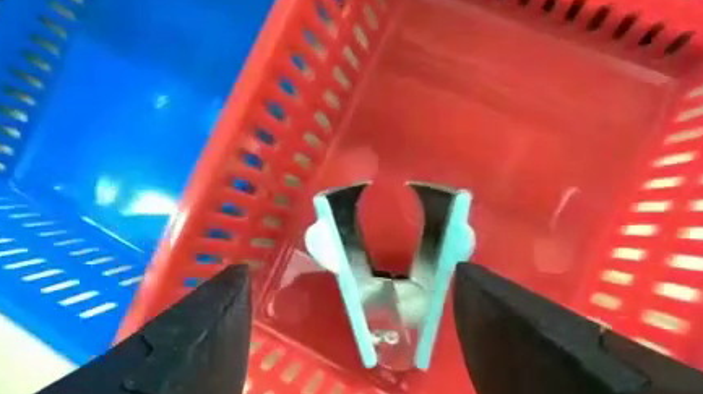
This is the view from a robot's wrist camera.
To grasp the red basket at pixel (625, 145), the jaws have to slide right.
The remaining forward travel before the fingers are even with the red basket at pixel (625, 145) is 0.051 m.
